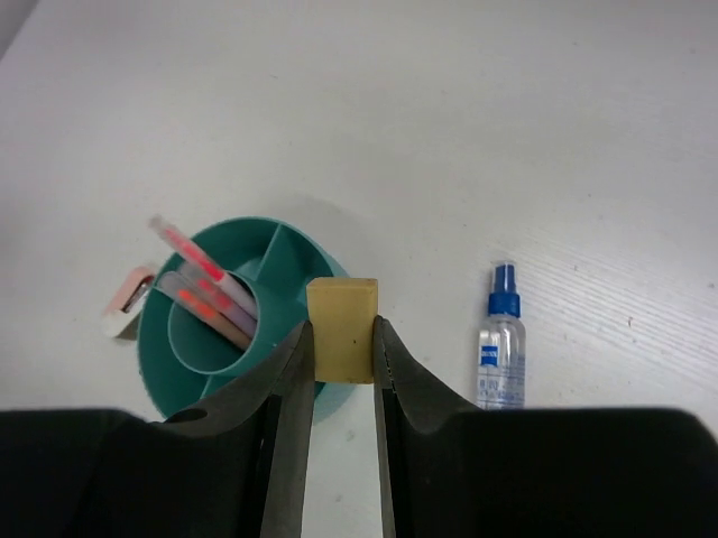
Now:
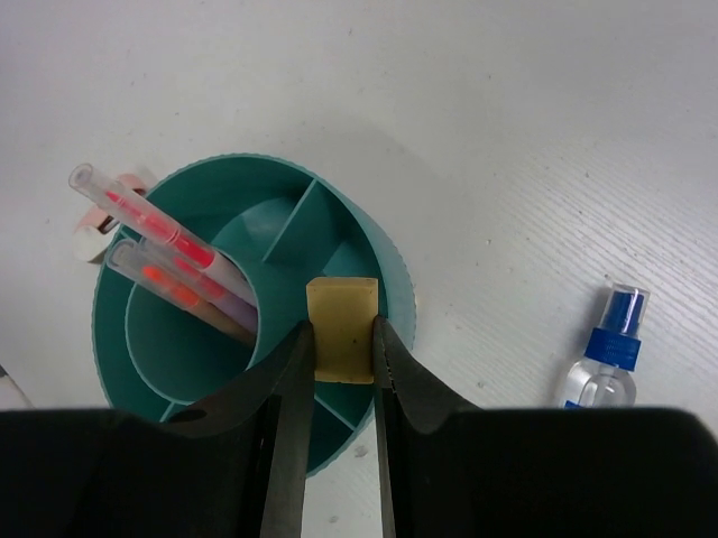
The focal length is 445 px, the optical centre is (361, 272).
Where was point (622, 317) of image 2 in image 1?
[502, 281]
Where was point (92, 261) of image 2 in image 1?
[119, 336]
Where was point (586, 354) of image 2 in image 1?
[488, 314]
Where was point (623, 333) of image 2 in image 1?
[505, 291]
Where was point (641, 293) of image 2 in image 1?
[510, 264]
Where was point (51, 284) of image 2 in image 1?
[81, 367]
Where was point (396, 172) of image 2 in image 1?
[338, 226]
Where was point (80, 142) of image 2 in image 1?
[98, 254]
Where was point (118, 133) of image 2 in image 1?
[129, 241]
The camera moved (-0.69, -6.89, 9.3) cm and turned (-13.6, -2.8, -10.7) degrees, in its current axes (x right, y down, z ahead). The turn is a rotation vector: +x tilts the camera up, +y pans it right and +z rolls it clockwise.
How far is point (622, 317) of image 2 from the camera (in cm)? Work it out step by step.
In image 1: (502, 281)
Lens distortion: small
Without the rotation = (502, 281) rotated by (13.6, 2.8, 10.7) degrees = (535, 203)
Shift in y = 203 - 317 = -114 px
Pixels from centre = 203 - 272 = -69 px
Depth = (focal length * move down - pixels from centre * move ahead) / shift = (445 * (-6.89) - (-69) * 9.3) / (-114) = (-3066.05 - (-641.7)) / (-114) = -2424.35 / (-114) = 21.3 cm
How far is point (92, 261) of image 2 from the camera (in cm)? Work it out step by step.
In image 1: (119, 336)
Lens distortion: small
Without the rotation = (119, 336) rotated by (13.6, 2.8, 10.7) degrees = (147, 187)
Shift in y = 187 - 261 = -74 px
Pixels from centre = 187 - 272 = -85 px
Depth = (focal length * move down - pixels from centre * move ahead) / shift = (445 * (-6.89) - (-85) * 9.3) / (-74) = (-3066.05 - (-790.5)) / (-74) = -2275.55 / (-74) = 30.8 cm
